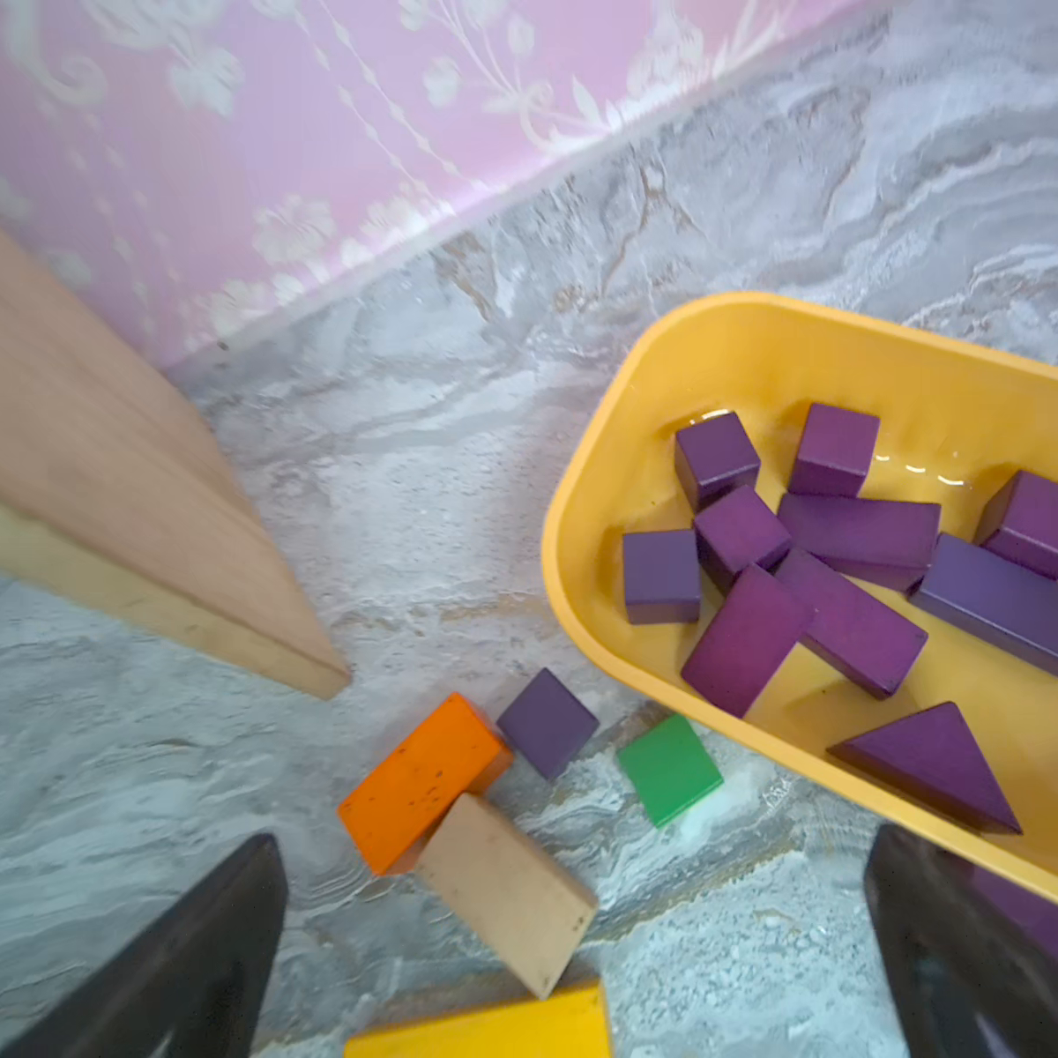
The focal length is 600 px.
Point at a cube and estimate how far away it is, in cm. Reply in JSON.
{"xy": [547, 724], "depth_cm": 23.8}
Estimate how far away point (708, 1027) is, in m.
0.203
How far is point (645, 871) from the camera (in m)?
0.225
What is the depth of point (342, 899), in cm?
23.4
